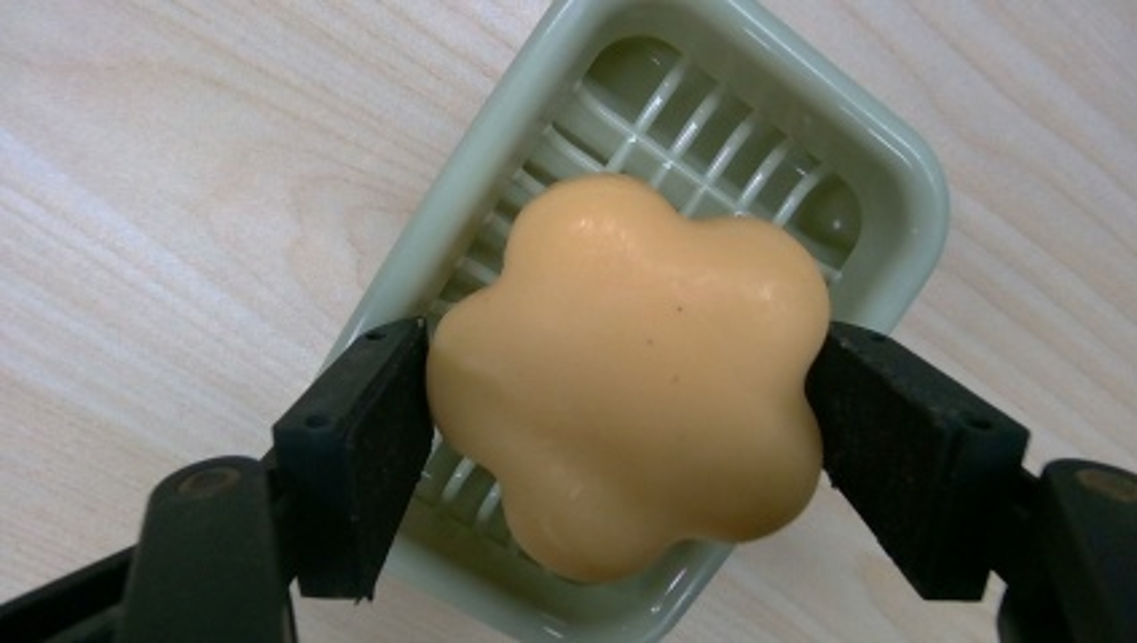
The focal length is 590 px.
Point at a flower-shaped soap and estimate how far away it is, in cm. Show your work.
Location: (618, 368)
Opposite edges: (615, 576), (636, 180)
Size in pixels = sqrt((636 - 615)^2 + (576 - 180)^2) = 397 px
Physical size: about 5.4 cm
Depth = focal length * physical size / size in pixels = 590 * 5.4 / 397 = 8.0 cm
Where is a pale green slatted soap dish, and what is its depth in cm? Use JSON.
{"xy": [677, 95], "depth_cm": 11.8}
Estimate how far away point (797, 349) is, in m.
0.076
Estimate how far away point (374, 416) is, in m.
0.072
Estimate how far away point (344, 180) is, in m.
0.129
